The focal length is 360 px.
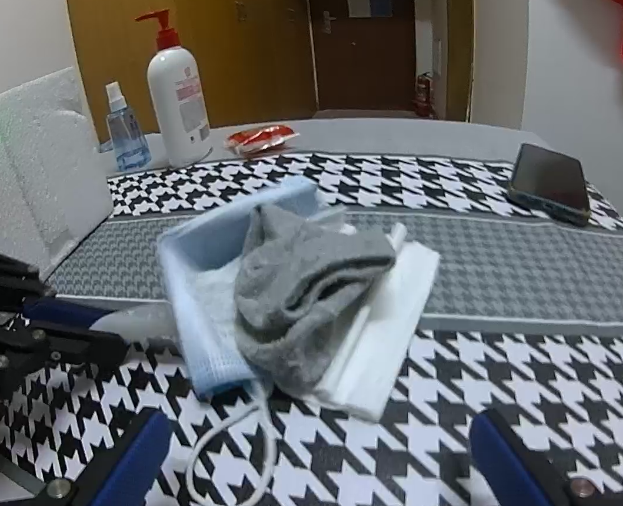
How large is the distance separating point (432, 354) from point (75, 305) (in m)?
0.18

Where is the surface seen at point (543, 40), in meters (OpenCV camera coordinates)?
(0.758, -0.755, 0.870)

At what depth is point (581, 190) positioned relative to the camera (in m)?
0.26

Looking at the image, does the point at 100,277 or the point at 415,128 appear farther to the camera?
the point at 415,128

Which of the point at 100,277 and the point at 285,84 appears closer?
the point at 100,277

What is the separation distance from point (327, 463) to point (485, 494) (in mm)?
61

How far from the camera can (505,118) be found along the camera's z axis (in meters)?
1.25

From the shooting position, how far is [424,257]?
0.20 m

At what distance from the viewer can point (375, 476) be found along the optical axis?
0.11 meters

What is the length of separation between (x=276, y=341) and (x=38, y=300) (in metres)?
0.14

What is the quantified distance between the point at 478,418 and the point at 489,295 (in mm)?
101

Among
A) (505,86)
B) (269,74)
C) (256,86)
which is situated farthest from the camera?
(269,74)

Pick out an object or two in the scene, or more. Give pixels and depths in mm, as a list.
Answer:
- houndstooth cloth [457,386]: 138 mm
- white mask [389,330]: 163 mm

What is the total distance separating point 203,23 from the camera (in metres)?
1.37

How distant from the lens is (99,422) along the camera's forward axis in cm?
13.7

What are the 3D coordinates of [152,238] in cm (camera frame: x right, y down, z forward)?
(-12.9, -1.5, 27.4)

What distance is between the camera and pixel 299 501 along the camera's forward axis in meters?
0.11

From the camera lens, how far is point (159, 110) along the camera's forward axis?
364mm
